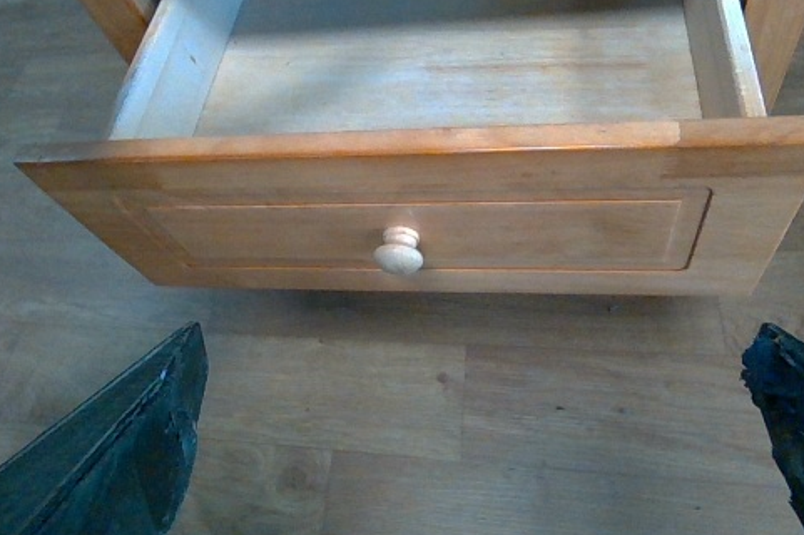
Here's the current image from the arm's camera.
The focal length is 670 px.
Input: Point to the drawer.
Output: (443, 57)
